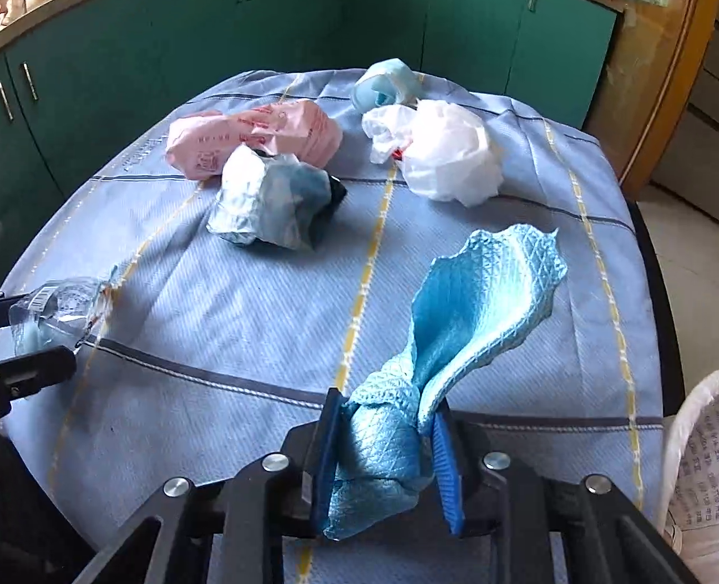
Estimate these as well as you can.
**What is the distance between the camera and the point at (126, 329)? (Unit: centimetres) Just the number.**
17.0

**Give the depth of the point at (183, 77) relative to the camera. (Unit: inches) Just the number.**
27.1

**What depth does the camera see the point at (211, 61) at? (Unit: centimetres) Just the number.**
75.0

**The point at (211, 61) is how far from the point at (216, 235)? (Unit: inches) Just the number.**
35.2

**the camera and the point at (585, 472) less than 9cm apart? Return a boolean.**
False

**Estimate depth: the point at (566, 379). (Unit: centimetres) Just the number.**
14.7

